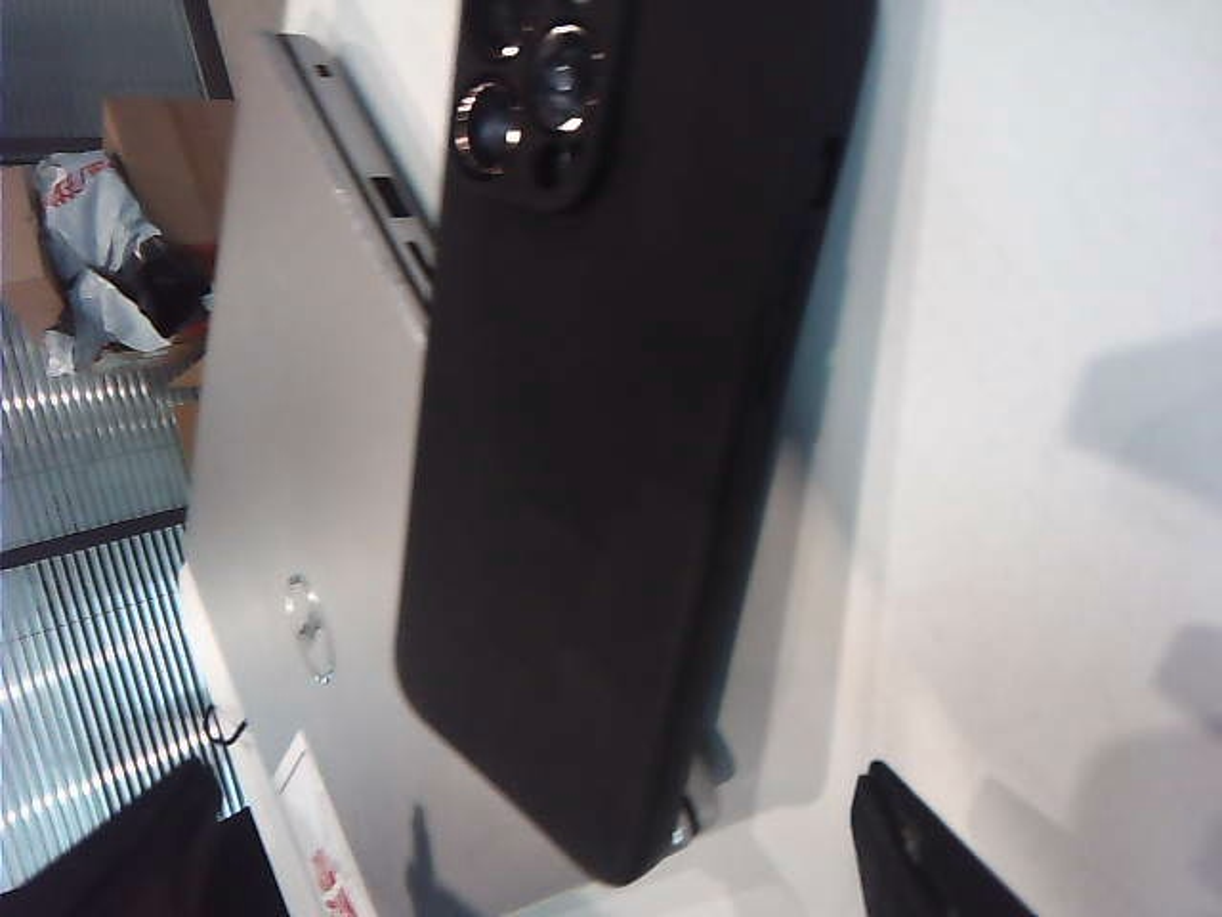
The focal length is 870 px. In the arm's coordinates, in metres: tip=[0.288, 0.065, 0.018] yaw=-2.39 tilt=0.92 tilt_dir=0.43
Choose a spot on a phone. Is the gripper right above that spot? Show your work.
Phone: at (646, 151)
Where the gripper would land: (895, 628)
Offset right in the image ≈ -0.042 m
Offset up in the image ≈ 0.069 m
Image right, in the arm's axes = (cos(yaw), sin(yaw)) = (cos(-2.39), sin(-2.39)) = (-0.731, -0.683)
Image up, in the arm's axes = (-sin(yaw), cos(yaw)) = (0.683, -0.731)
Move = offset right × image right + offset up × image up = -0.042 × (-0.731, -0.683) + 0.069 × (0.683, -0.731) = (0.078, -0.022) m
Target = tip + move = (0.288, 0.065) + (0.078, -0.022) = (0.366, 0.043) m
Length of the move = √(0.078² + (-0.022)²) = 0.081 m
Lined up (within 0.02 m)? 0.081 ≥ 0.02, so no
